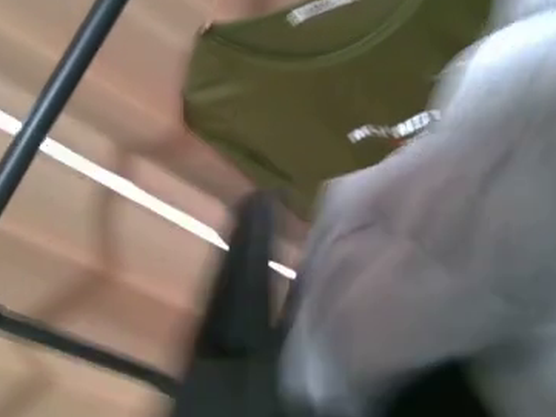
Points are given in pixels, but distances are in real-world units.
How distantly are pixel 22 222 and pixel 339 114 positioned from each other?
407 mm

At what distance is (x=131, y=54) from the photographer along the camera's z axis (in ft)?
1.997

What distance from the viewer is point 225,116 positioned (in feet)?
2.042

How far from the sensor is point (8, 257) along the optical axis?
60.6 centimetres

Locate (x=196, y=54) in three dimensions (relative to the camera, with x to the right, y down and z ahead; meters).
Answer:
(-0.089, -0.167, 0.547)

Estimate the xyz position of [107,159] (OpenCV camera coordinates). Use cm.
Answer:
(-20.5, -5.9, 59.5)

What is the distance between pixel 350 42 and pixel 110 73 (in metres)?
0.295

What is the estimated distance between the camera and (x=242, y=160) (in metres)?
0.695

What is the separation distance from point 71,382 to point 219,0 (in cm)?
55.3

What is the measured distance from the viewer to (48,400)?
2.177ft

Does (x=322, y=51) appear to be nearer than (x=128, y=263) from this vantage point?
Yes

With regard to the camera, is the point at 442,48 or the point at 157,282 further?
the point at 157,282

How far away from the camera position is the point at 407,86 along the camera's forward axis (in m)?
0.522

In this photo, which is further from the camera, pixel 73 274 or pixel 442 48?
pixel 73 274

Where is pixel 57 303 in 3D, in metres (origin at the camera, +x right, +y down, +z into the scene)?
(-0.287, 0.124, 0.637)

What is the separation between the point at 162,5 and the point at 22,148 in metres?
0.282

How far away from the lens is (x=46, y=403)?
0.663 meters

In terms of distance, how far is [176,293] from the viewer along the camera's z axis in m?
0.741

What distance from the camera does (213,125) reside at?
64.6 cm

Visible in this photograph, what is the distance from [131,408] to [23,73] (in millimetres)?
492

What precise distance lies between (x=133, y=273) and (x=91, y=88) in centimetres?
25.9
